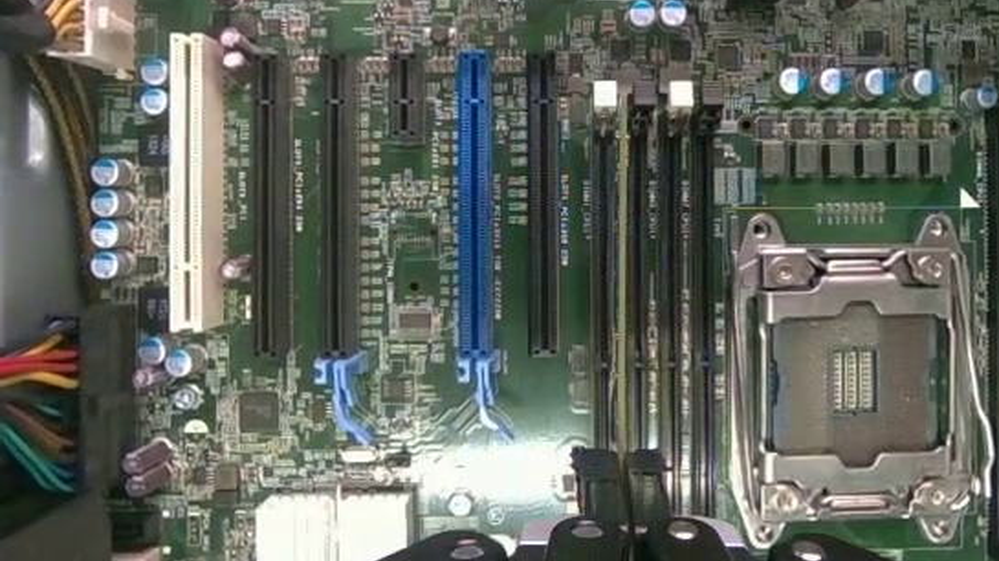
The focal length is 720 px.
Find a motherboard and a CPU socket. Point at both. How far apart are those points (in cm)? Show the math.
Motherboard: at (633, 178), depth ≈ 22.1 cm
CPU socket: at (856, 415), depth ≈ 22.1 cm
Gap across the image ≈ 10.0 cm
Depth gap = 22.1 - 22.1 = 0.0 cm
Distance = sqrt(gap across the image^2 + depth gap^2) = sqrt(10.0^2 + 0.0^2) = 10.0 cm
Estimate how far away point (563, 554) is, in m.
0.094
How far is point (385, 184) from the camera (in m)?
0.220
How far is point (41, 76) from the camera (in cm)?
20.0
